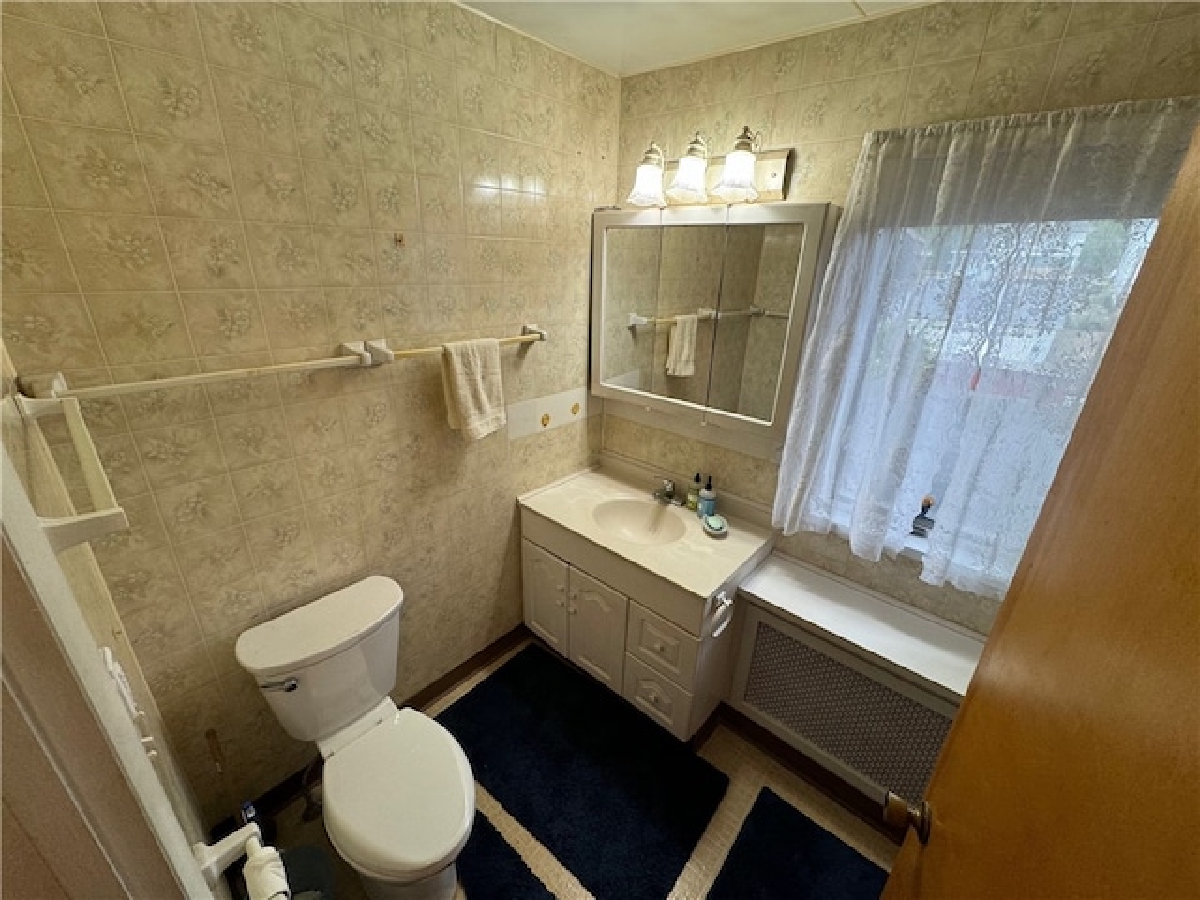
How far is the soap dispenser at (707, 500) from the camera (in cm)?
184.6
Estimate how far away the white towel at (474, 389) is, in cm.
154.4
